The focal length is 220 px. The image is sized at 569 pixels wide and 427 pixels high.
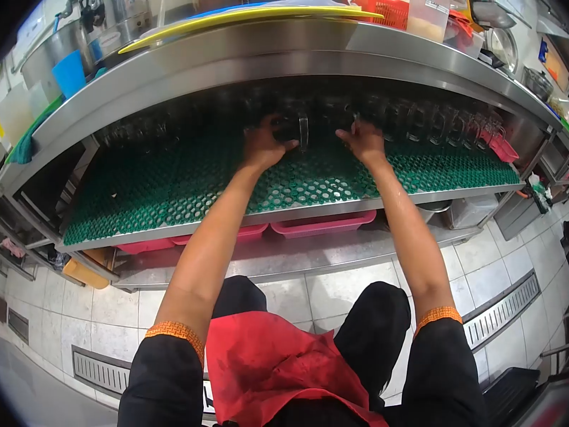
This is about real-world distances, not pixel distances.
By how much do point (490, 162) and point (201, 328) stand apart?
38.46 inches

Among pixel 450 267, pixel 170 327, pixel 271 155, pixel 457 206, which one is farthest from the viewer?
pixel 450 267

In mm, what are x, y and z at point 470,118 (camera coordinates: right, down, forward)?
(577, -309, 449)

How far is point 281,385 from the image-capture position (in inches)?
15.28

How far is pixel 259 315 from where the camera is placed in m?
0.515

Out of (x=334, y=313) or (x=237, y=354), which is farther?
(x=334, y=313)

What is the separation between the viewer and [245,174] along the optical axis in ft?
1.254

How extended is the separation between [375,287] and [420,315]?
0.800 ft

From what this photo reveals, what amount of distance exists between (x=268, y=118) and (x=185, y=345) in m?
0.449

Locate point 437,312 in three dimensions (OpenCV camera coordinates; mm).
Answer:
(221, 142, 235)

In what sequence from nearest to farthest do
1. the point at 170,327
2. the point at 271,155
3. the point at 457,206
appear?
the point at 170,327 < the point at 271,155 < the point at 457,206

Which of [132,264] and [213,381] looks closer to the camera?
[213,381]

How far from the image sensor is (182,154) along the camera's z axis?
55.3 cm

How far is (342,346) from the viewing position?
449 millimetres

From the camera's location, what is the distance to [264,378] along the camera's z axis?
0.401m

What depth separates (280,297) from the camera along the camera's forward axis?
2.734 feet

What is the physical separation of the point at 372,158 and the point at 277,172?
208 millimetres

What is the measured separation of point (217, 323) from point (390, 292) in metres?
0.437

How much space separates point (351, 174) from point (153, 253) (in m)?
0.806

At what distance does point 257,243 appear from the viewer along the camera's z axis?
797 millimetres

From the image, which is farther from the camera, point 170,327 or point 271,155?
point 271,155

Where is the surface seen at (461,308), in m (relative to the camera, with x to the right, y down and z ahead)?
(0.828, 0.440, 0.702)

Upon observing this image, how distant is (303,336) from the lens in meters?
0.540
